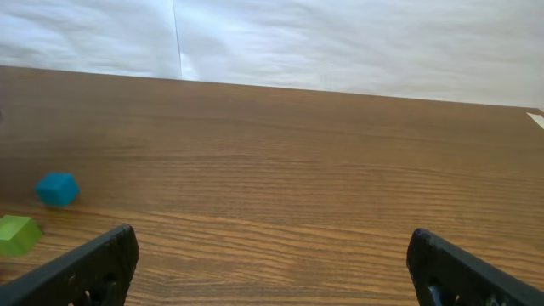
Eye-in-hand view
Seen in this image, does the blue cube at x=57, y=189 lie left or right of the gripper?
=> Left.
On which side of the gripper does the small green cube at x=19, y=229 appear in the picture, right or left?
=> Left.
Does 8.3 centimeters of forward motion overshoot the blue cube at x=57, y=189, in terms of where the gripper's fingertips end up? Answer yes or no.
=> No.
